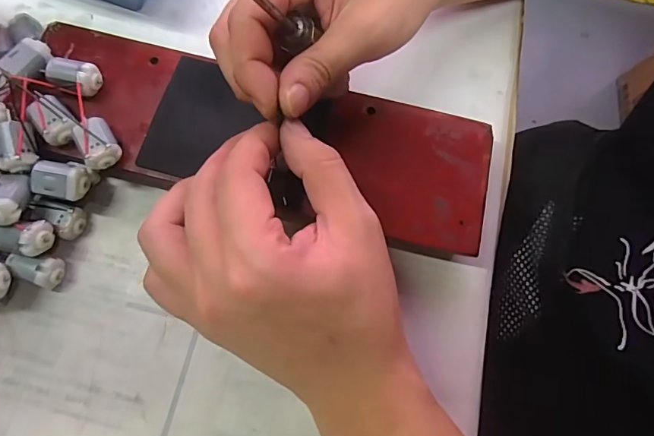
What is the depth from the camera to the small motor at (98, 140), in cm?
25.6
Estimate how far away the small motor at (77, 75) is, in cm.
26.9
